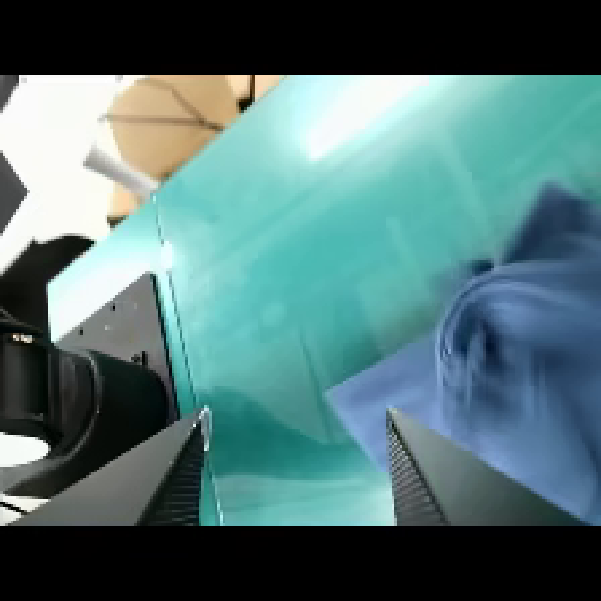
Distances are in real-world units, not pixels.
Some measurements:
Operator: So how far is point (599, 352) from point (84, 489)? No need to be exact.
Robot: Roughly 29 centimetres
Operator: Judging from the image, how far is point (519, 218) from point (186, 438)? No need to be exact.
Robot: Roughly 31 centimetres
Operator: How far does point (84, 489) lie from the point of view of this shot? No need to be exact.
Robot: Roughly 12 centimetres
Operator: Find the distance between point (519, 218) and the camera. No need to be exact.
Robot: Roughly 38 centimetres
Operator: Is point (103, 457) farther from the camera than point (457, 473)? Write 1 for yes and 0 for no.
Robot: 1
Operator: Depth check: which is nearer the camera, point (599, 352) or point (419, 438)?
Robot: Point (419, 438)
